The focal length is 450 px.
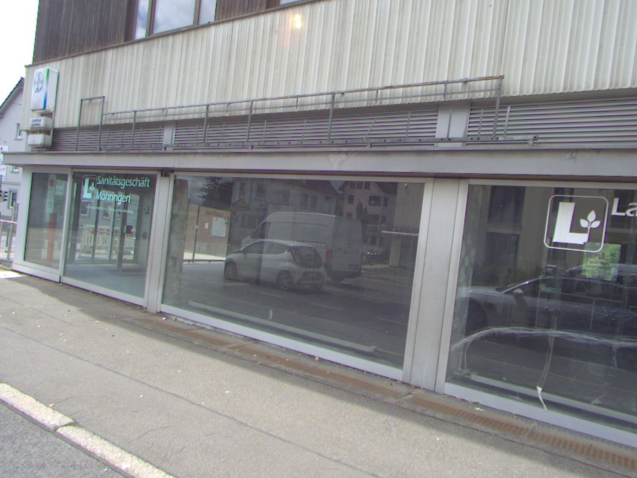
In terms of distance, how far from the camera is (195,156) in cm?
684

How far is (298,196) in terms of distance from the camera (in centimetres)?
1228

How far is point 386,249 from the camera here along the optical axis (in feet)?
37.6

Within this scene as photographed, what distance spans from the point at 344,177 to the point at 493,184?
183 cm

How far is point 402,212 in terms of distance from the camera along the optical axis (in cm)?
1133

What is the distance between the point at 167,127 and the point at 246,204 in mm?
5063

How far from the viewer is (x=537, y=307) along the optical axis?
965 cm

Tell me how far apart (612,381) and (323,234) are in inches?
296

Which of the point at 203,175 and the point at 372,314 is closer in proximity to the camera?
the point at 203,175

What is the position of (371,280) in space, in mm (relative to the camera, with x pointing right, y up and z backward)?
(1369, -1022, -11560)

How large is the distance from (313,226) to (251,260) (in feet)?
6.72

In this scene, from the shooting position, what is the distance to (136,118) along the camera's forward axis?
8.06 metres

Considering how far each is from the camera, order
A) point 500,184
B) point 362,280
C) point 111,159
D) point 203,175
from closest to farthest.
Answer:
point 500,184, point 203,175, point 111,159, point 362,280

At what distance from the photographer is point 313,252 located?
475 inches

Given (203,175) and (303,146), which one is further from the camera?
(203,175)

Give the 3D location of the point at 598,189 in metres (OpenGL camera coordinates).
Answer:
(2.65, 0.44, -4.18)

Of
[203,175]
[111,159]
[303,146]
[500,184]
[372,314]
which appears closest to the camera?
[500,184]

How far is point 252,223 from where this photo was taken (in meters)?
12.7

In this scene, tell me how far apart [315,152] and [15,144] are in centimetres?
4561

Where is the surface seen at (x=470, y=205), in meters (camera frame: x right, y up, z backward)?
(1.70, 0.35, -4.96)

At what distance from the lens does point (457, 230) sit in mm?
4845

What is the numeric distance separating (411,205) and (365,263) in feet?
6.09

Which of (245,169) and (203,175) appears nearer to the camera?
(245,169)
